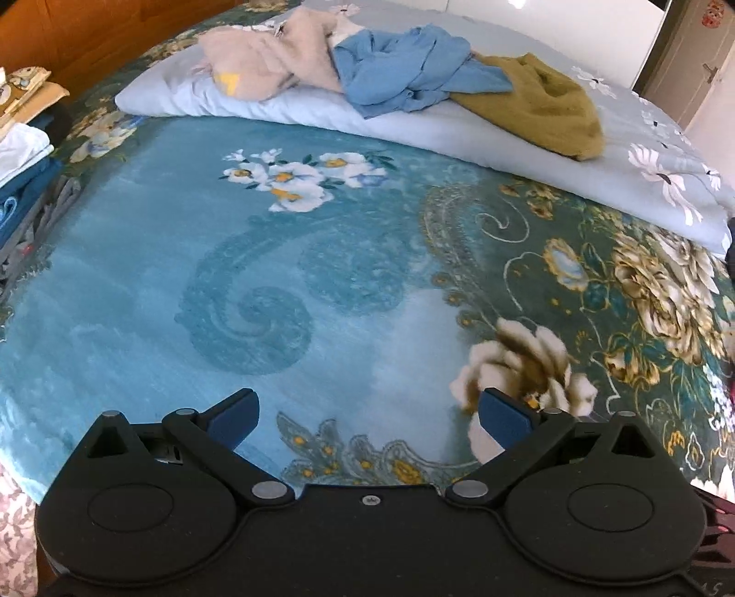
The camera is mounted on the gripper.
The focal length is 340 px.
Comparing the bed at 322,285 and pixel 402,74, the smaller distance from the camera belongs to the bed at 322,285.
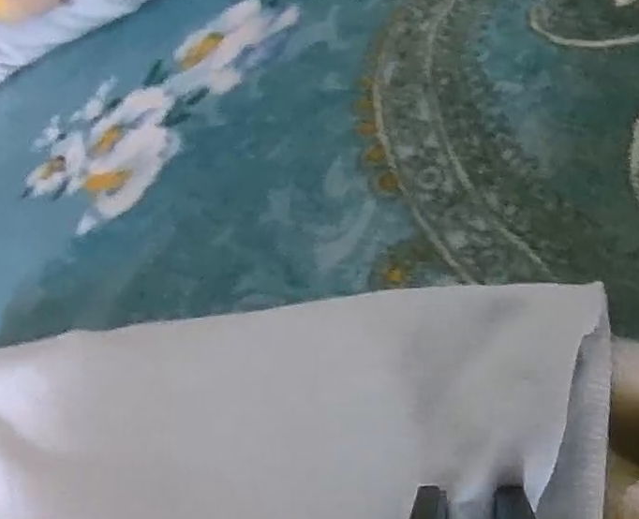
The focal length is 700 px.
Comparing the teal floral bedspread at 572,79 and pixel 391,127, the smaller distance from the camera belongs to the teal floral bedspread at 572,79.
